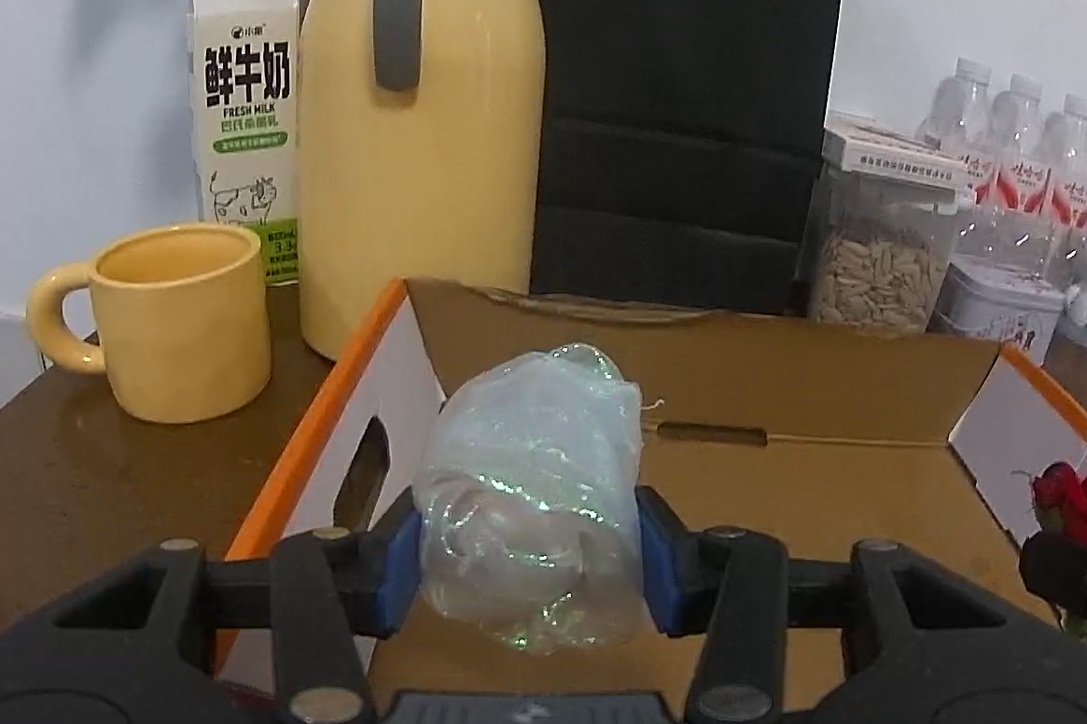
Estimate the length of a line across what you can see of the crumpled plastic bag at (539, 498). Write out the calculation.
Real span ≈ 4.3 cm
Endpoints: (416, 502), (635, 496)
Span in pixels = √((635 − 416)² + (502 − 496)²) = 219 px
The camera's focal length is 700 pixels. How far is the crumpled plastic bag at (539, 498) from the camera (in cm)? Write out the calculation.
Depth = focal length × real span / span in pixels = 700 × 4.3 / 219 = 13.7 cm
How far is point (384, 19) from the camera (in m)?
0.276
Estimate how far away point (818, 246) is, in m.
0.477
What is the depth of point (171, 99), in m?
0.589
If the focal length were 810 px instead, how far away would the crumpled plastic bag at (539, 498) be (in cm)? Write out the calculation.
Depth = focal length × real span / span in pixels = 810 × 4.3 / 219 = 15.9 cm
